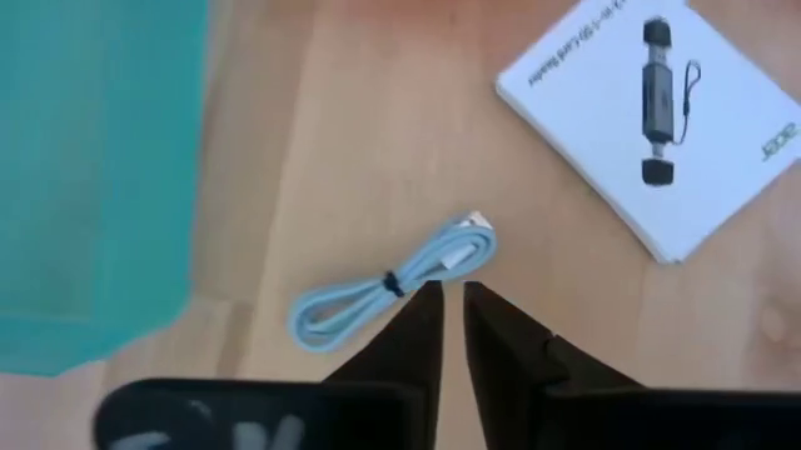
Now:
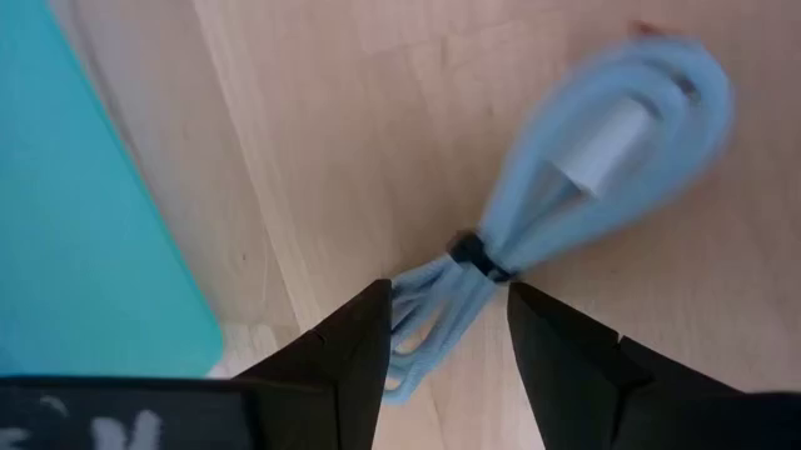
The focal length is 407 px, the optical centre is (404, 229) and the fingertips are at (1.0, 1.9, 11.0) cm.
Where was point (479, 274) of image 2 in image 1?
[392, 292]
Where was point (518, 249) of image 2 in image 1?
[414, 283]
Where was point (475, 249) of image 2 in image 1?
[391, 281]
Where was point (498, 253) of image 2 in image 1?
[406, 284]
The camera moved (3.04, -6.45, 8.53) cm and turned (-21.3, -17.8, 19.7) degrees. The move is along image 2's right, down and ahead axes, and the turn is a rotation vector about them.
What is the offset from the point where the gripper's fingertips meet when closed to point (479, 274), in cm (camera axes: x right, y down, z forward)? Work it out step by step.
Same point in image 1: (392, 292)
Lens distortion: small
Corrected for the turn = (392, 292) rotated by (21.3, 17.8, -19.7) degrees = (518, 117)
Disparity in y = 117 - 274 = -157 px
Pixels from centre = 117 - 229 = -112 px
Depth = (focal length * move down - pixels from centre * move ahead) / disparity = (407 * (-6.45) - (-112) * 8.53) / (-157) = (-2625.15 - (-955.36)) / (-157) = -1669.79 / (-157) = 10.6 cm
Right of the camera = (x - centre x) * depth / focal length = (479 - 404) * 10.6 / 407 = 2.0 cm
Down from the camera = (y - centre y) * depth / focal length = (274 - 229) * 10.6 / 407 = 1.2 cm
From the fingertips = (right, down, depth) - fingertips = (2.0, 1.2, 10.6) - (1.0, 1.9, 11.0) = (1.0, -0.7, -0.4) cm
Would the fingertips close on that exact spot? yes
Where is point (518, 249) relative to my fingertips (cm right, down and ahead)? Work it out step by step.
Same point in image 1: (414, 283)
Lens distortion: small
Corrected for the turn = (414, 283) rotated by (21.3, 17.8, -19.7) degrees = (539, 99)
Disparity in y = 99 - 249 = -150 px
Pixels from centre = 99 - 229 = -130 px
Depth = (focal length * move down - pixels from centre * move ahead) / disparity = (407 * (-6.45) - (-130) * 8.53) / (-150) = (-2625.15 - (-1108.9)) / (-150) = -1516.25 / (-150) = 10.1 cm
Right of the camera = (x - centre x) * depth / focal length = (518 - 404) * 10.1 / 407 = 2.8 cm
Down from the camera = (y - centre y) * depth / focal length = (249 - 229) * 10.1 / 407 = 0.5 cm
From the fingertips = (right, down, depth) - fingertips = (2.8, 0.5, 10.1) - (1.0, 1.9, 11.0) = (1.8, -1.4, -0.9) cm
Would the fingertips close on that exact spot? maybe
